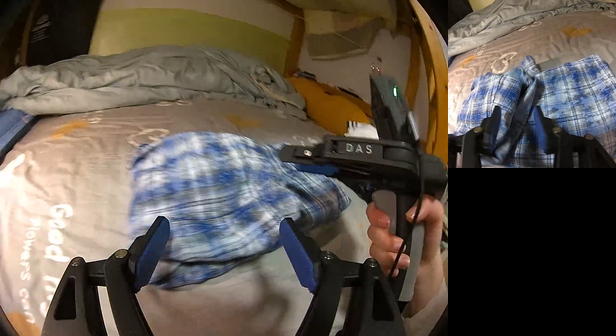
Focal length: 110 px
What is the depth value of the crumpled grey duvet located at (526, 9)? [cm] The range from the camera to the crumpled grey duvet located at (526, 9) is 58.5 cm.
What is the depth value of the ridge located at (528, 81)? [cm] The range from the camera to the ridge located at (528, 81) is 22.2 cm.
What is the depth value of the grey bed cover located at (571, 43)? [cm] The range from the camera to the grey bed cover located at (571, 43) is 35.4 cm.
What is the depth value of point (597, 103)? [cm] The range from the camera to point (597, 103) is 15.7 cm.
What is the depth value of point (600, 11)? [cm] The range from the camera to point (600, 11) is 48.8 cm.
